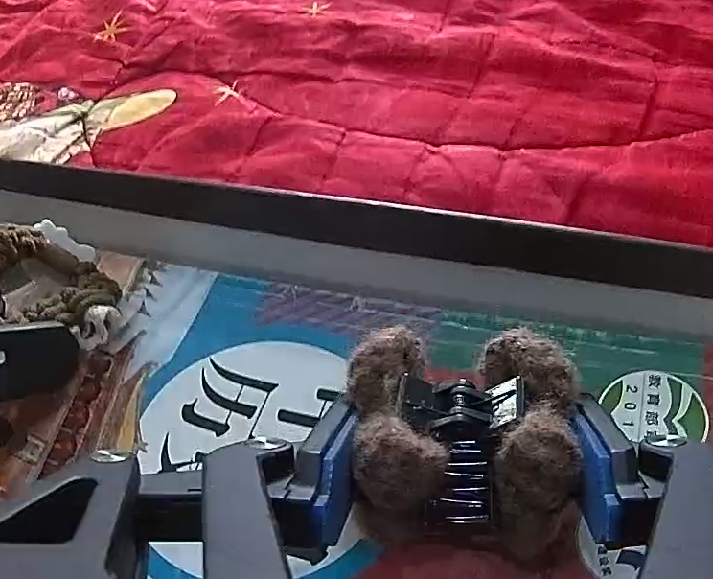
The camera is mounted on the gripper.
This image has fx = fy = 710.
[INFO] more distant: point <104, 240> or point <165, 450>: point <104, 240>
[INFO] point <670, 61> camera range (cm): 32.8
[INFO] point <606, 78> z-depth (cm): 30.6
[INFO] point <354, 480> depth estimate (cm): 11.5
